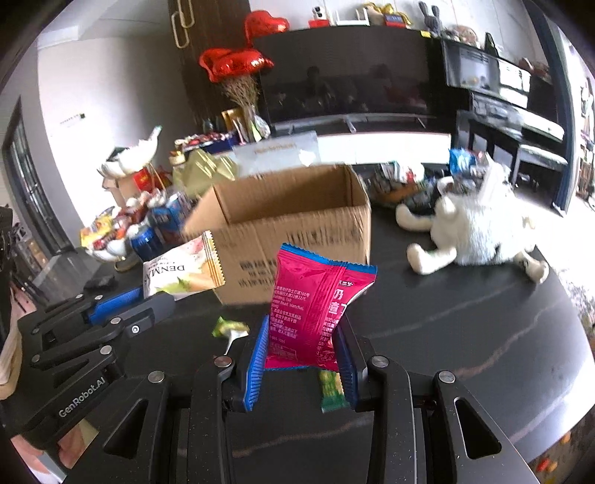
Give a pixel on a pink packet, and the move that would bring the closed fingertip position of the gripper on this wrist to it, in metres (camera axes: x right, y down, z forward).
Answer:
(316, 305), offset (0.006, -0.012, -0.019)

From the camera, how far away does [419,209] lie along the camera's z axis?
459 mm

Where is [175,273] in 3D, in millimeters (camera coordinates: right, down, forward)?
(-85, 11, 137)

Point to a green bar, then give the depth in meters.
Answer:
[333, 391], 0.229 meters

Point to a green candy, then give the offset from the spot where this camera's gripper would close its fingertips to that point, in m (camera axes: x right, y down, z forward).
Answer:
[228, 329], offset (-0.106, 0.070, 0.181)

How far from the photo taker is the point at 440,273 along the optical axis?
0.33 metres

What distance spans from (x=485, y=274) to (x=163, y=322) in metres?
0.58

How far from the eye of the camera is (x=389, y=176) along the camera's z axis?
48.0 centimetres

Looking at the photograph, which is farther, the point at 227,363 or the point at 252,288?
the point at 252,288

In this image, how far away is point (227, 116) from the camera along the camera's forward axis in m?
1.41

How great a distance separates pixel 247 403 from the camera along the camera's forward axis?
6.5cm

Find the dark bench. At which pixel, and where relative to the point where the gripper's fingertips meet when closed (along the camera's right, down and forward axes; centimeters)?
[465, 335], offset (22.7, 7.4, 11.7)

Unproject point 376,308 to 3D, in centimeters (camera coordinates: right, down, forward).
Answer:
(10.9, 7.6, 31.3)

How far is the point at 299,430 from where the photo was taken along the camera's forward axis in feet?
0.67

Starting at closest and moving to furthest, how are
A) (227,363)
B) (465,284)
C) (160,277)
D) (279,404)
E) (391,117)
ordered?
(227,363)
(160,277)
(279,404)
(465,284)
(391,117)

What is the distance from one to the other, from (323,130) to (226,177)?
3.581 feet

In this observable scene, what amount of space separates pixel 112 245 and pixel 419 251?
613 millimetres

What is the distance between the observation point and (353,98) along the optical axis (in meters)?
1.29

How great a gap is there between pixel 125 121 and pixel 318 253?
9.755 ft

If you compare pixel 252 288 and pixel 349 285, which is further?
pixel 252 288

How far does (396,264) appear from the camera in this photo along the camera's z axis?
36.8cm
